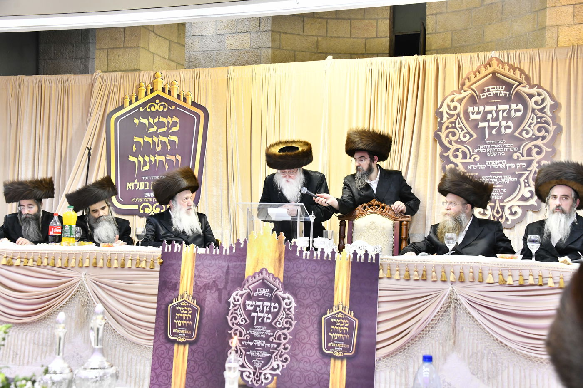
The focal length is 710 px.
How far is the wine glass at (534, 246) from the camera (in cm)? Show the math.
Edge pixels: (534, 234), (532, 260)
True span across the view ≈ 15.8 cm
Span in pixels = √((534 - 532)² + (260 - 234)²) = 26 px
Distance from the camera = focal length × true span / span in pixels = 710 × 15.8 / 26 = 431.5 cm
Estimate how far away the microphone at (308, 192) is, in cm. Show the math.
Edge pixels: (300, 190), (316, 196)
True span across the view ≈ 13.3 cm
Span in pixels = √((316 - 300)² + (196 - 190)²) = 17 px
Distance from the camera = focal length × true span / span in pixels = 710 × 13.3 / 17 = 555.5 cm
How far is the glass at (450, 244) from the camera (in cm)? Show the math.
Edge pixels: (450, 233), (450, 254)
True span across the view ≈ 15.1 cm
Span in pixels = 254 - 233 = 21 px
Distance from the camera = focal length × true span / span in pixels = 710 × 15.1 / 21 = 510.5 cm
